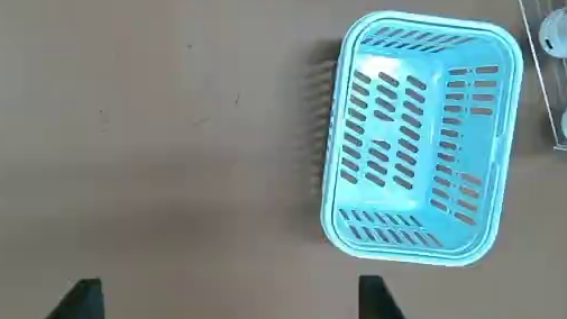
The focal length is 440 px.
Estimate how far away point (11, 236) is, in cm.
62.4
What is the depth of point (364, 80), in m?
0.616
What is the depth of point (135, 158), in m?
0.621
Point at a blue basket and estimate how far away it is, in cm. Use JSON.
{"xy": [426, 100], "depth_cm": 62.0}
